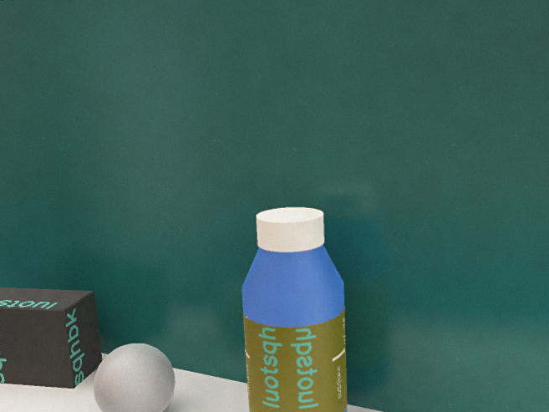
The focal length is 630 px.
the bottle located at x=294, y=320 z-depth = 266 mm
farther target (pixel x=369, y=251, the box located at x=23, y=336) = The box located at x=23, y=336
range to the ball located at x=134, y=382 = 301 mm
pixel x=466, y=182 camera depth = 272 mm
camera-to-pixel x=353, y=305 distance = 312 mm
